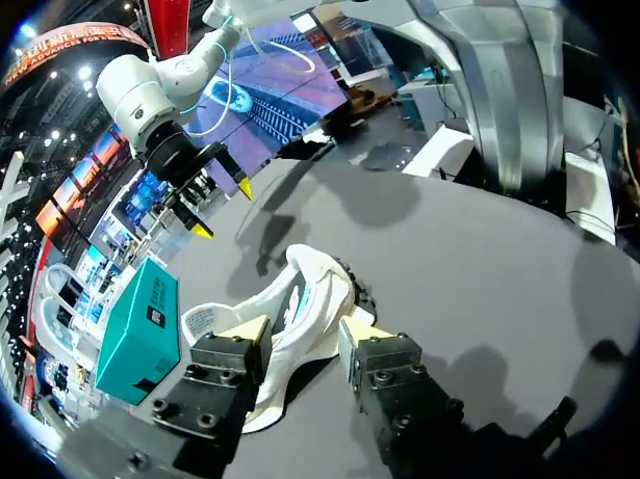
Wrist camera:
[request] How much greater is the camera distance to the spot at pixel <334, 55> than to the spot at pixel <236, 353>? In m, please.
[reply] The extra depth of the spot at pixel <334, 55> over the spot at pixel <236, 353> is 3.717 m.
[request] Distance, the spot at pixel <266, 309> to the spot at pixel <455, 127>? In m, please.
[reply] Straight-line distance, the spot at pixel <266, 309> to the spot at pixel <455, 127>: 1.019 m.
[request] Let me know the depth of the spot at pixel <417, 173>. In m, please.
[reply] In this image, the depth of the spot at pixel <417, 173> is roughly 0.714 m.
